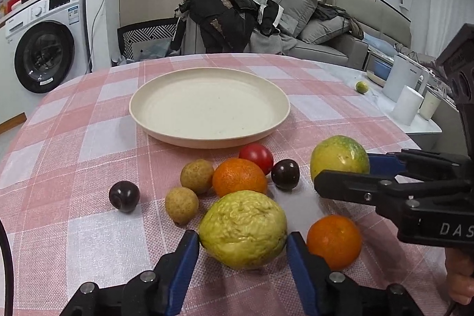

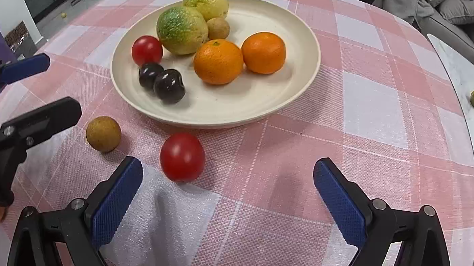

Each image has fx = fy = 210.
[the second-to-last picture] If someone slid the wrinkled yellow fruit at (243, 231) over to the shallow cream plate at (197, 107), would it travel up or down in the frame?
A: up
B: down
A
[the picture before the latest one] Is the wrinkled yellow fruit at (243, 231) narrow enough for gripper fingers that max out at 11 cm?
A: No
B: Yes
B
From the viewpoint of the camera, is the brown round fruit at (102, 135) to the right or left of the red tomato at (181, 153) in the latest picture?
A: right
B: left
B
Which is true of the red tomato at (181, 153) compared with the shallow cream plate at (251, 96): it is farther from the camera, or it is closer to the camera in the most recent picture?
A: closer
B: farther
A
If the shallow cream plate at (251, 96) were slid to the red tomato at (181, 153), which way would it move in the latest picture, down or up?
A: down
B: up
A
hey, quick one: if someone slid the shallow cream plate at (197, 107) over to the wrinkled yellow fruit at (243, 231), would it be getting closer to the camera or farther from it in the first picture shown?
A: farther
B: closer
B
